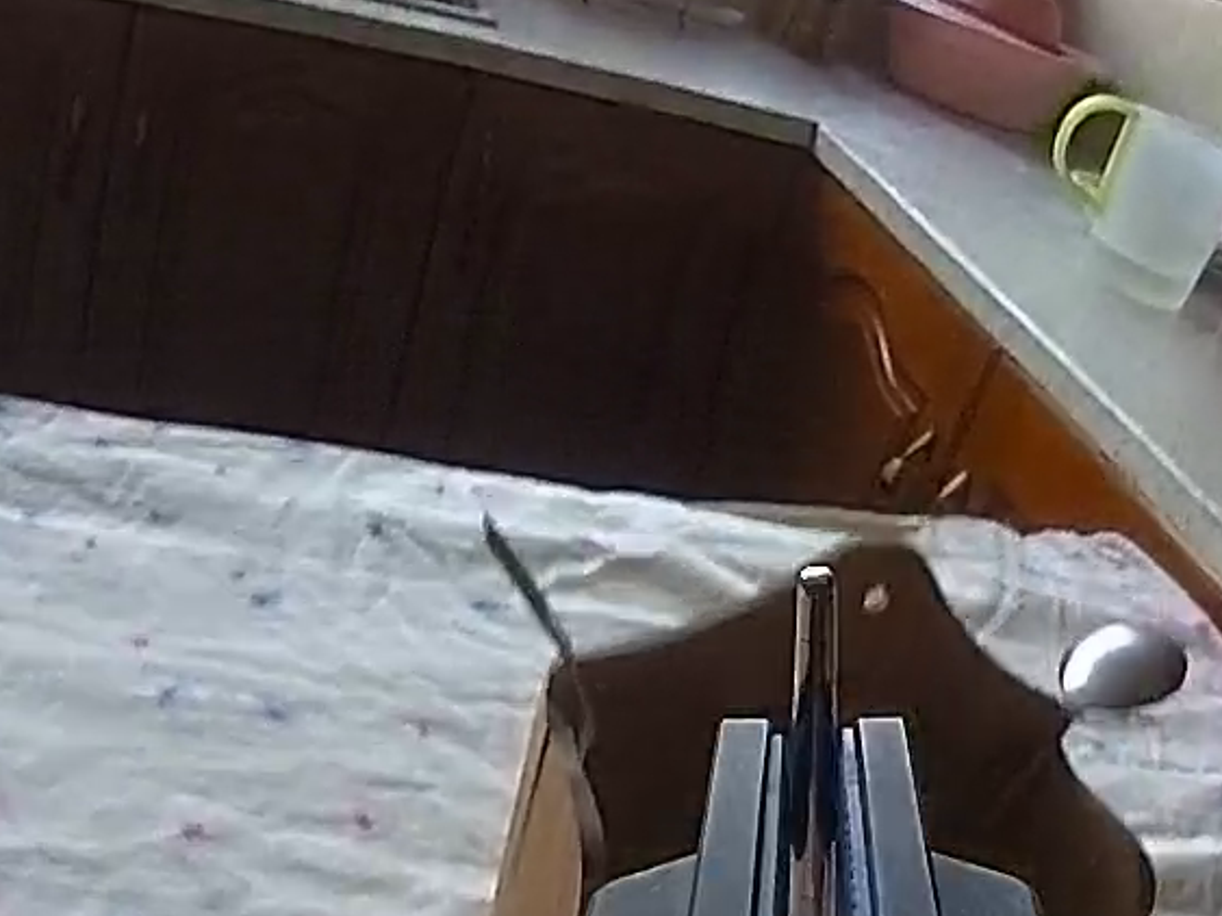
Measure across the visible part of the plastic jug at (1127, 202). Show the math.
Real size ≈ 13.6 cm
Opposite edges: (1100, 251), (1177, 117)
Size in the image = √((1177 - 1100)² + (251 - 117)²) = 155 px
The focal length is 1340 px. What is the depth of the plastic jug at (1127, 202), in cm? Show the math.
Depth = focal length · real size / size in the image = 1340 · 13.6 / 155 = 117.6 cm
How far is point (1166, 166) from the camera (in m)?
1.112
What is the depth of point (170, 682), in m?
0.421
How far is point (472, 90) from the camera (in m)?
1.223
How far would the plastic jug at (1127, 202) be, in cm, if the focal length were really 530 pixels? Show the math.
Depth = focal length · real size / size in the image = 530 · 13.6 / 155 = 46.5 cm
